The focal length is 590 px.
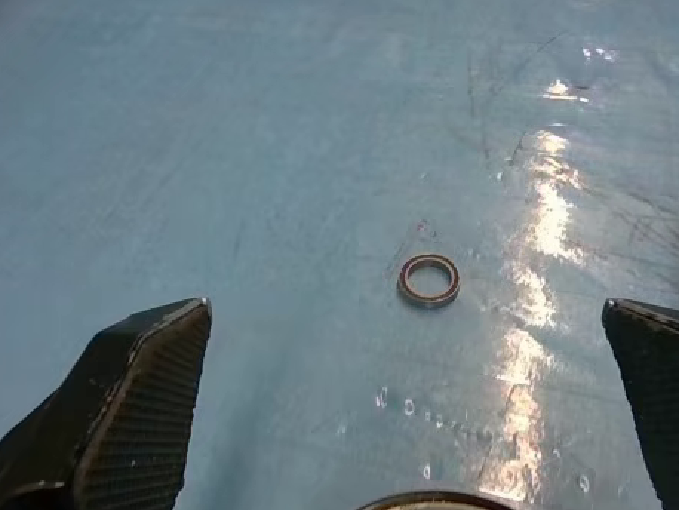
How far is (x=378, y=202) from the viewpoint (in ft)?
0.73

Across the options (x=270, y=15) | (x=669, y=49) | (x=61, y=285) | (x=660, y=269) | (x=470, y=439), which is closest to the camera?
(x=470, y=439)

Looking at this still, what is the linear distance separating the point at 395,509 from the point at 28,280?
15.8 cm

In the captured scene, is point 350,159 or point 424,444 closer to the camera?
point 424,444

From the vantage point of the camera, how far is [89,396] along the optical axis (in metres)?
0.07

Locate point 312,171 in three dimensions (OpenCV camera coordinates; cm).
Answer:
(-1.1, -3.3, 23.8)

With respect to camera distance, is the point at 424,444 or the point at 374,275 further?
the point at 374,275

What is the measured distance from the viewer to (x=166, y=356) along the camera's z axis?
83mm

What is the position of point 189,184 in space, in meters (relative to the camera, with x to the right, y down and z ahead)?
(-0.061, -0.028, 0.242)

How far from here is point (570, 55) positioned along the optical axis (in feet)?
0.87

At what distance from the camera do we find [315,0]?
31.9 centimetres

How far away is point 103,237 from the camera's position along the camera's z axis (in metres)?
0.23

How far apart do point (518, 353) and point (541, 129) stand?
104mm

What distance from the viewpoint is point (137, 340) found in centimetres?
7.7

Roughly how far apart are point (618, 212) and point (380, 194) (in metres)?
0.09

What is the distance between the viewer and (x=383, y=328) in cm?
18.9

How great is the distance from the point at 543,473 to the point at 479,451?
1.8cm

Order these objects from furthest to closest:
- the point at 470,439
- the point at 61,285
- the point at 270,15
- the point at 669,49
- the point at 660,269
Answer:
the point at 270,15 > the point at 669,49 > the point at 61,285 > the point at 660,269 > the point at 470,439

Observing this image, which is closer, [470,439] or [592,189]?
[470,439]

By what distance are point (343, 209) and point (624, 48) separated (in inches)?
6.13

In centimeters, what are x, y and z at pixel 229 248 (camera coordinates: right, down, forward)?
(-4.1, -0.2, 21.8)

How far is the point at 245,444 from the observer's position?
6.67 inches

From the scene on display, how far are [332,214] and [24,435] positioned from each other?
0.16 m
